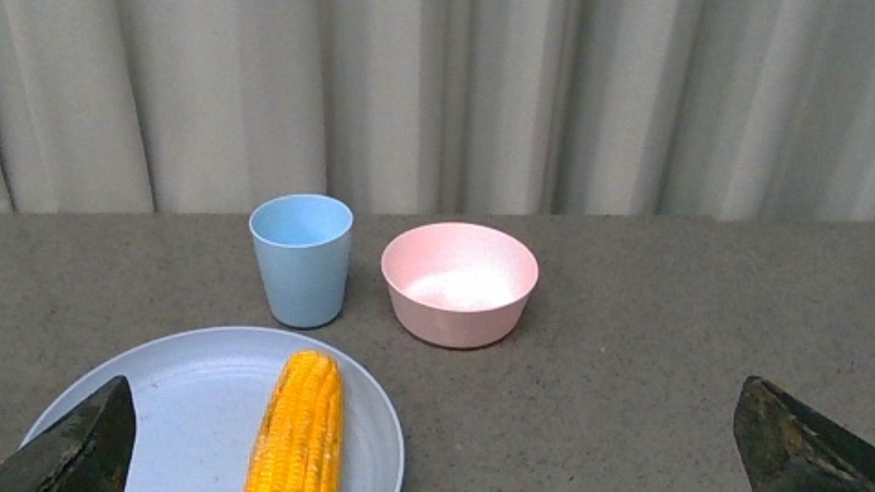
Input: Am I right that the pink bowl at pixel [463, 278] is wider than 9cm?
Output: yes
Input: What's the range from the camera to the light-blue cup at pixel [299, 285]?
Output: ~53.8cm
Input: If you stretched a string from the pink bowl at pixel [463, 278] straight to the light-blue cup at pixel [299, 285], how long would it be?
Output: ~14.7cm
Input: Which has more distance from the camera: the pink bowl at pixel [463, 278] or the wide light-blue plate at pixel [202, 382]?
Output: the pink bowl
